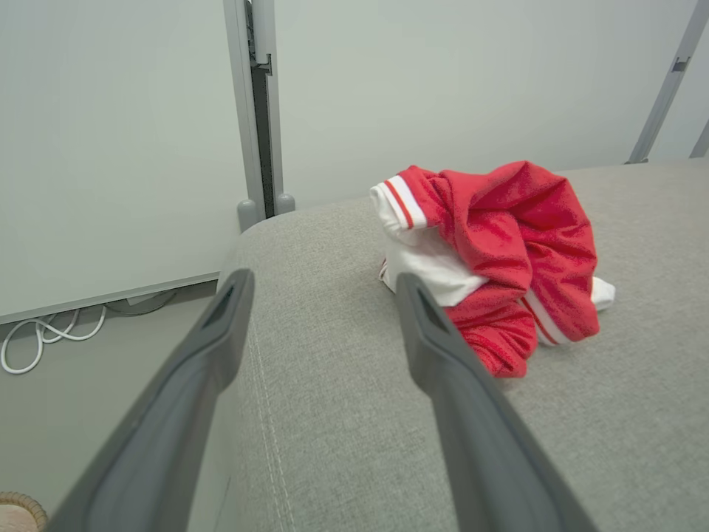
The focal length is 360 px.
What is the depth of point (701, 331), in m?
0.251
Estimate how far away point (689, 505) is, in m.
0.166
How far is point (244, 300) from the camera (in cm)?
9.3
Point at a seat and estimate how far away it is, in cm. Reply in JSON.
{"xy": [671, 407], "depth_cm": 20.6}
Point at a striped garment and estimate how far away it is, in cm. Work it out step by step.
Location: (507, 252)
Edges: (442, 171), (537, 345)
Apparent size = √((537 - 442)² + (345 - 171)²) = 198 px
Physical size ≈ 12.5 cm
Distance from the camera = focal length · physical size / apparent size = 360 · 12.5 / 198 = 22.7 cm
